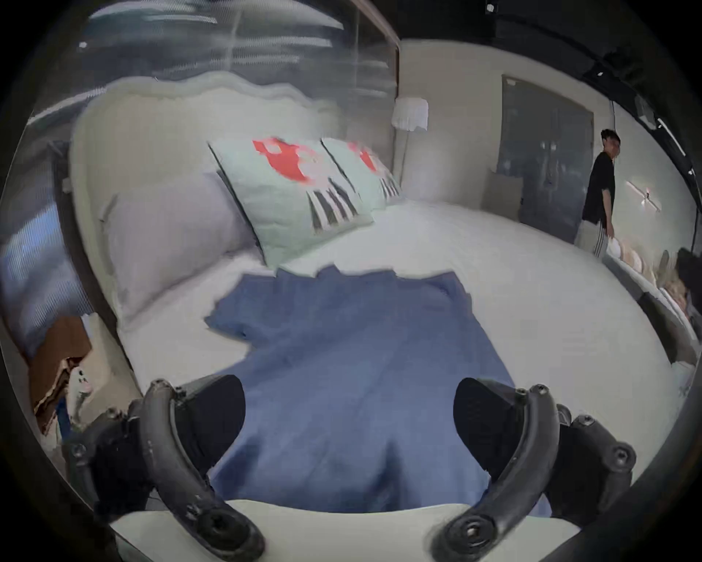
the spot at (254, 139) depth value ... 430 mm.
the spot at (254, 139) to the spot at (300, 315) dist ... 486 mm.
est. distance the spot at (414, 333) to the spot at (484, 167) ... 2783 mm.
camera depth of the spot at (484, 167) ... 2008 mm.
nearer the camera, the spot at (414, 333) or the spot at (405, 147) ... The spot at (414, 333).
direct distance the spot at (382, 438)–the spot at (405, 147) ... 2923 mm.
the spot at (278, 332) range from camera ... 251 mm.
